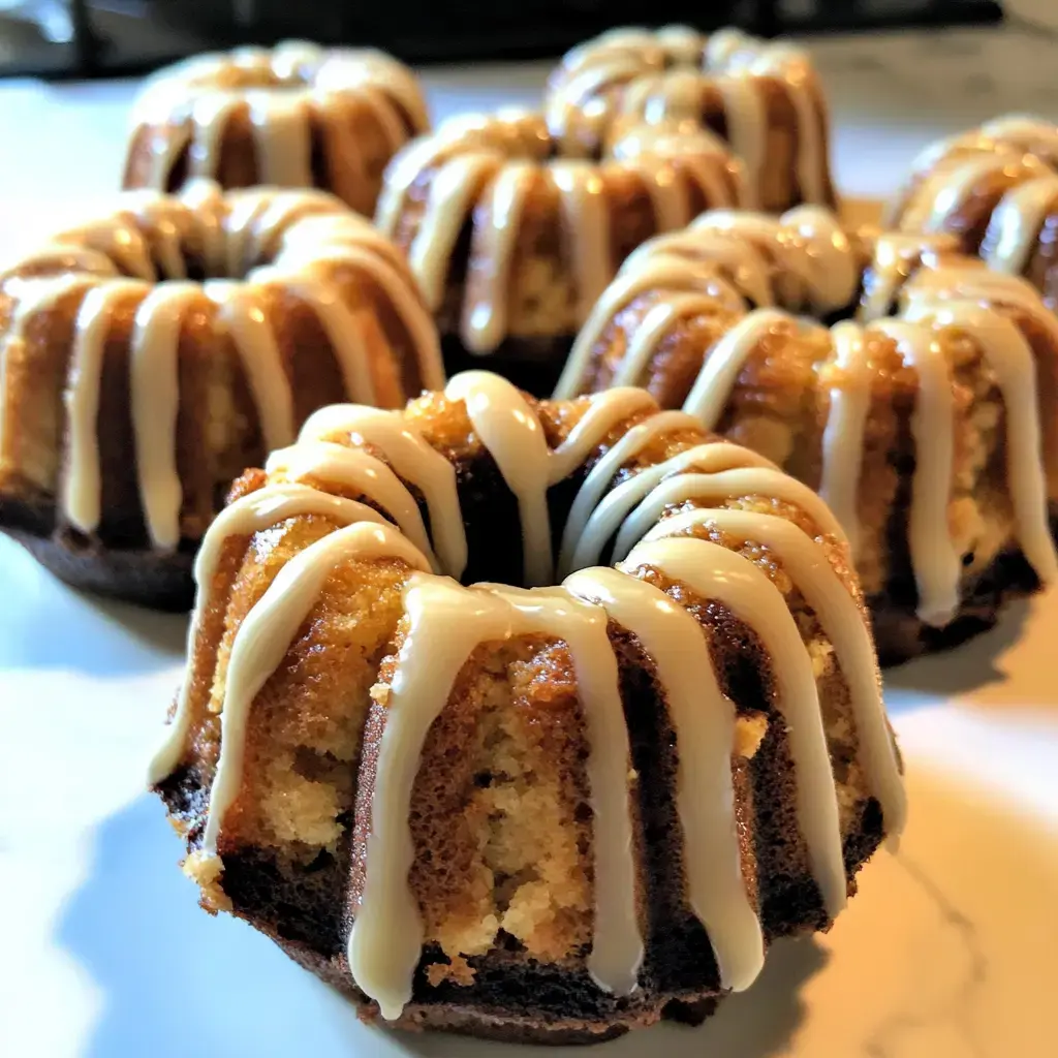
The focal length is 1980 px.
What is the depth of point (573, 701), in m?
0.25
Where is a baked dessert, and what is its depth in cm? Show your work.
Pixel: (527, 710)
Opposite edges: (188, 673), (892, 752)
Span in pixels = √((892 − 188)² + (752 − 673)²) = 708 px
True span ≈ 9.3 cm
Depth = focal length × true span ÷ span in pixels = 1980 × 9.3 ÷ 708 = 26.0 cm
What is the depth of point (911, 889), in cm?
30.7
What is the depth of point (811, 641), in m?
0.27
